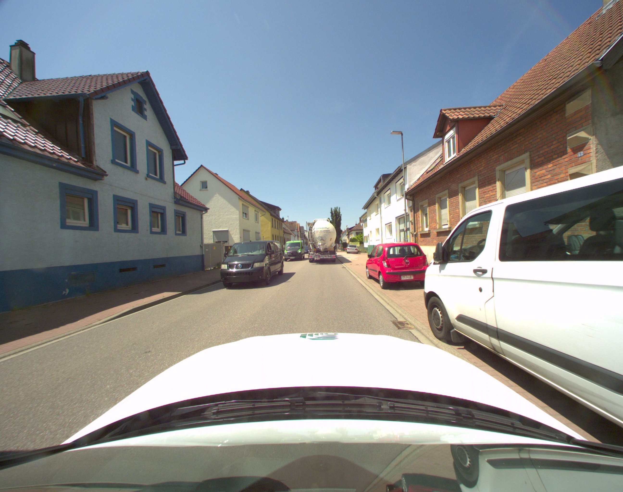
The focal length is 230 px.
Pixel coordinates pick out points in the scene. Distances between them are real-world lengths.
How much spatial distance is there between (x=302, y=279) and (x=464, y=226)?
8529mm

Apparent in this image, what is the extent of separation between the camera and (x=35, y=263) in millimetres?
2108

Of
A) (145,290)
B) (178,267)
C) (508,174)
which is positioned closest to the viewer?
(508,174)

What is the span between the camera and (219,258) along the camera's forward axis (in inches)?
765

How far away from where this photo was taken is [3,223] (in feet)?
6.29

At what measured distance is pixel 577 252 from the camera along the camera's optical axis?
5.84 ft

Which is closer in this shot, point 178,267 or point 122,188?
point 122,188

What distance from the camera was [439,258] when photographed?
3406mm

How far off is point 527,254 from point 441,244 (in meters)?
1.20

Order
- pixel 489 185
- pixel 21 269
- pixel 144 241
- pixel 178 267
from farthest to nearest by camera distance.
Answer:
pixel 178 267
pixel 144 241
pixel 489 185
pixel 21 269

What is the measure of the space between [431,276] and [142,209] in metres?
12.4

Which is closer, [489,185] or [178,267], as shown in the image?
[489,185]

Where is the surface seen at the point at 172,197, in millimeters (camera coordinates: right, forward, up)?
(-8063, 13096, 2601)

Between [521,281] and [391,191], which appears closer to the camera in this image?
[521,281]

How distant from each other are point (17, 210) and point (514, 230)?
4770 mm

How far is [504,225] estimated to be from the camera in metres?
2.35

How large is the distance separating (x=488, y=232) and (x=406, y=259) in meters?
5.19

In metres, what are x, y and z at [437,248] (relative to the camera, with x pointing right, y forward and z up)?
(1.82, 3.49, -0.06)

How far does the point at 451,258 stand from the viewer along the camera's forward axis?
334cm

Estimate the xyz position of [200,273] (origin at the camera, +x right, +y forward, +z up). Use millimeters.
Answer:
(-7425, 15002, -1799)

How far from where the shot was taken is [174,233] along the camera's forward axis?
1315cm

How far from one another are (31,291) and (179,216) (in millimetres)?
13276

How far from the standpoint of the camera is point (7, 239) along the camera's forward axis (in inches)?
75.6
